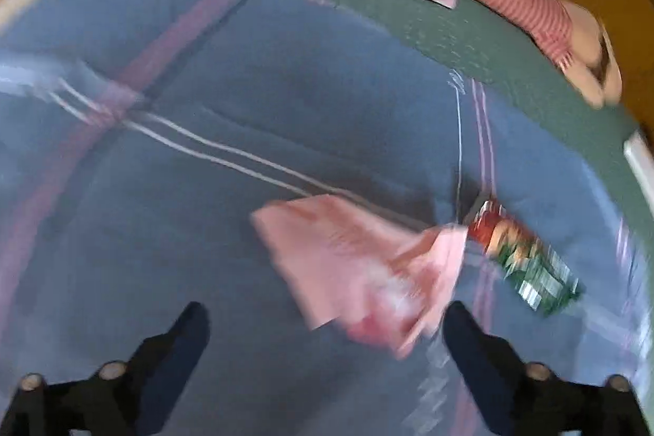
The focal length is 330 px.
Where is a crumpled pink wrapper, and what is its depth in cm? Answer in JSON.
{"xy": [364, 269], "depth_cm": 17.9}
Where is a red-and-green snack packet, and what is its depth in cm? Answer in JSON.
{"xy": [521, 259], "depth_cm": 24.1}
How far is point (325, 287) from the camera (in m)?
0.179
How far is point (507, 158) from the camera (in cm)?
33.9
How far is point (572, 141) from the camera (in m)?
0.459
